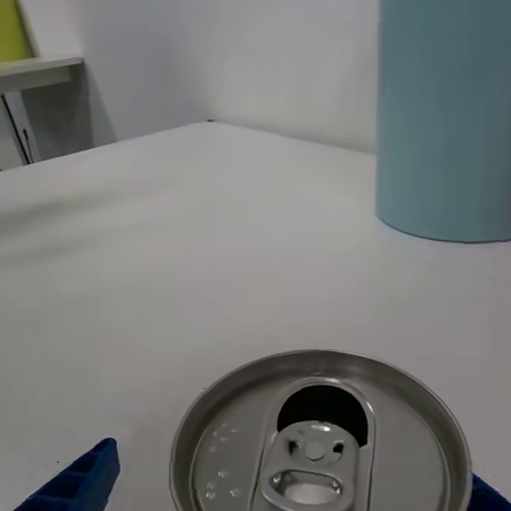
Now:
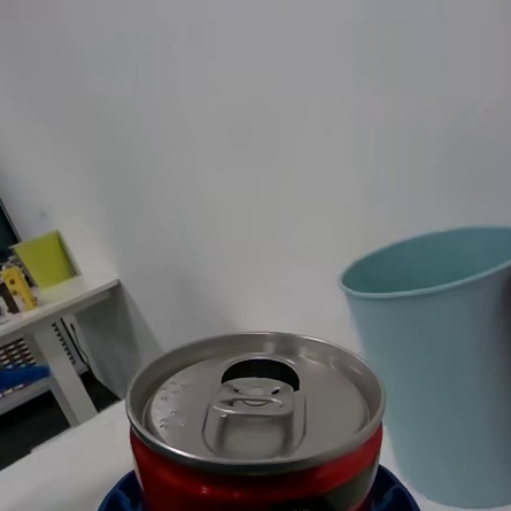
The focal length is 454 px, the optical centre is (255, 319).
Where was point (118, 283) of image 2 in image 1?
[82, 61]
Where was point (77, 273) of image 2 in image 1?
[35, 55]
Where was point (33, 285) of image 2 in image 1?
out of view
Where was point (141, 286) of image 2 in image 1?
[109, 63]
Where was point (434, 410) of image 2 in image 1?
[453, 93]
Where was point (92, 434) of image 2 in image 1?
[27, 173]
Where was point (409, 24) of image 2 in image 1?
out of view
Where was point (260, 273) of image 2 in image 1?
[254, 24]
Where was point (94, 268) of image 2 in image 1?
[55, 43]
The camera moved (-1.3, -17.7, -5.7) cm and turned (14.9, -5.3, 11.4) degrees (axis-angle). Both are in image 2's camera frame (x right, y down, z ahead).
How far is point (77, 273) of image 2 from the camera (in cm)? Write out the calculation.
Same point in image 1: (35, 55)
Lens distortion: too large to triangulate
Depth by eye: about 221.1 cm
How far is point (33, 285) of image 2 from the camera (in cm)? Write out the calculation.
Same point in image 1: out of view, so can't triangulate
Depth by eye: about 227.1 cm
